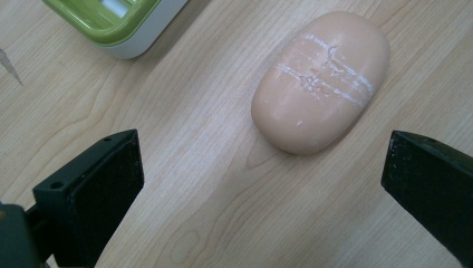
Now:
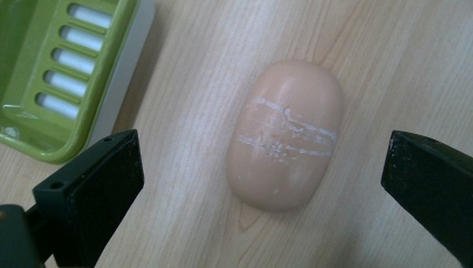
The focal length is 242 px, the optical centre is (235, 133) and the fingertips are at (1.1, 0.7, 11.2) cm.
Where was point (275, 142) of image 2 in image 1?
[312, 75]
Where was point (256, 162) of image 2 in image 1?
[287, 90]
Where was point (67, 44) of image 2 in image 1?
out of view
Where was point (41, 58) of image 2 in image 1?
out of view
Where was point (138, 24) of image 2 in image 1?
out of view
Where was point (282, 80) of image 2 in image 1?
[336, 24]
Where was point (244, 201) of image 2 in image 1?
[262, 131]
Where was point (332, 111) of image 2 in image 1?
[377, 65]
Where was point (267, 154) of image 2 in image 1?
[301, 85]
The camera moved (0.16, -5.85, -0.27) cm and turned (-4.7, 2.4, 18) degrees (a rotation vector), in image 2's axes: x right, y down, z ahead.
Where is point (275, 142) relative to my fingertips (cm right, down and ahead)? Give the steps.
In image 1: (312, 75)
Lens distortion: small
With the camera's turn undone = (312, 75) rotated by (4.7, -2.4, -18) degrees = (278, 35)
Disparity in y = 35 - 142 = -107 px
Pixels from centre = 35 - 133 = -98 px
Depth = (focal length × move down - pixels from centre × move ahead) / disparity = (242 × (-5.85) - (-98) × (-0.27)) / (-107) = (-1415.7 - 26.46) / (-107) = -1442.16 / (-107) = 13.5 cm
Right of the camera = (x - centre x) × depth / focal length = (275 - 235) × 13.5 / 242 = 2.2 cm
Down from the camera = (y - centre y) × depth / focal length = (142 - 133) × 13.5 / 242 = 0.5 cm
Offset = (right, down, depth) - fingertips = (2.2, 0.5, 13.5) - (1.1, 0.7, 11.2) = (1.1, -0.2, 2.3) cm
Between the fingers? no
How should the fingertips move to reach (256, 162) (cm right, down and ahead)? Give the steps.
In image 1: (287, 90)
Lens distortion: small
With the camera's turn undone = (287, 90) rotated by (4.7, -2.4, -18) degrees = (258, 57)
Disparity in y = 57 - 162 = -105 px
Pixels from centre = 57 - 133 = -76 px
Depth = (focal length × move down - pixels from centre × move ahead) / disparity = (242 × (-5.85) - (-76) × (-0.27)) / (-105) = (-1415.7 - 20.52) / (-105) = -1436.22 / (-105) = 13.7 cm
Right of the camera = (x - centre x) × depth / focal length = (256 - 235) × 13.7 / 242 = 1.2 cm
Down from the camera = (y - centre y) × depth / focal length = (162 - 133) × 13.7 / 242 = 1.6 cm
Offset = (right, down, depth) - fingertips = (1.2, 1.6, 13.7) - (1.1, 0.7, 11.2) = (0.1, 0.9, 2.5) cm
Between the fingers? no
